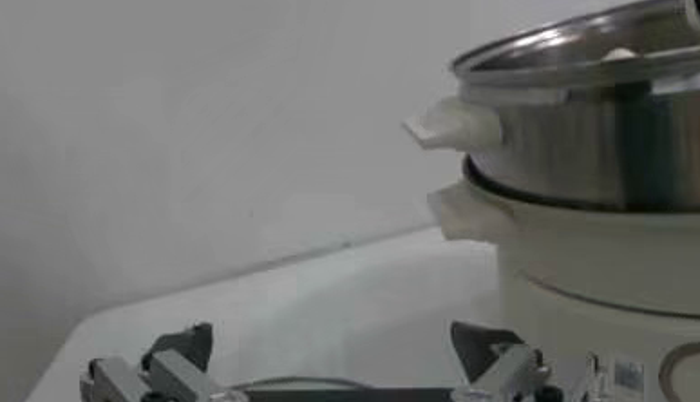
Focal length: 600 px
farther from camera: point x=500, y=64 or point x=201, y=143? Tell me briefly. Answer: The farther one is point x=201, y=143.
How far would I have to move to get from point x=565, y=11 to point x=619, y=366 in a straight line? Round it. Tell me briefly. Answer: 19 inches or so.
Report the depth value at point x=304, y=28. Round it. Tell me briefly. Answer: 26 inches, roughly.
